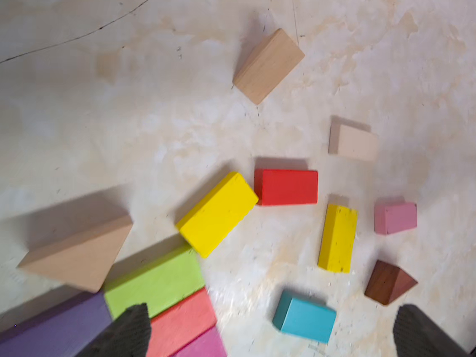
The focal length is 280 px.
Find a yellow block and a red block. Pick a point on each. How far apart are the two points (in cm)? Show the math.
Yellow block: pixel (213, 218), depth ≈ 21.3 cm
Red block: pixel (280, 186), depth ≈ 24.4 cm
Difference in the image plane ≈ 5.6 cm
Depth difference = 24.4 - 21.3 = 3.1 cm
Distance = sqrt(difference in the image plane^2 + depth difference^2) = sqrt(5.6^2 + 3.1^2) = 6.4 cm
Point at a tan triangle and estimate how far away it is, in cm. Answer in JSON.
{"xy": [76, 260], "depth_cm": 15.6}
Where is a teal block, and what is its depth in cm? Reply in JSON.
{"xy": [306, 319], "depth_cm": 25.7}
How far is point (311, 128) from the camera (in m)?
0.280
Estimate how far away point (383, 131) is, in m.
0.338
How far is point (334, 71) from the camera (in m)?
0.296
